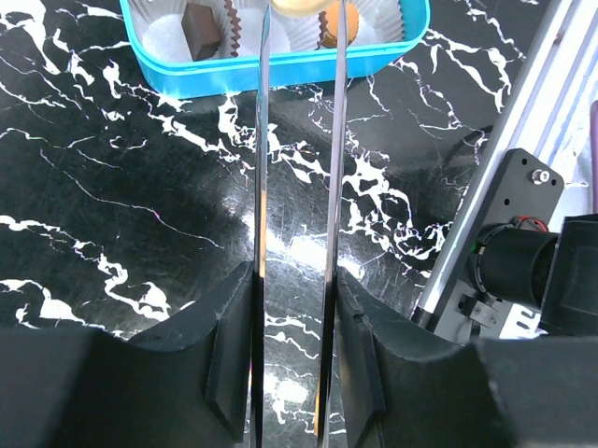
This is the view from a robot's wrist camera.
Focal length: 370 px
> how far away is the surface at [35, 203] from the camera in this shot
(Unit: centimetres)
23.1 cm
> If you measured from the camera, how much farther would the surface at [224, 172] be than the teal box at [280, 67], in centimetres?
3.8 cm
> Relative to the camera, is the surface at [583, 110] farther off than the surface at [187, 159]? Answer yes or no.
yes
> Of the two, the surface at [476, 286] and the surface at [126, 144], which one is farther back?
the surface at [476, 286]
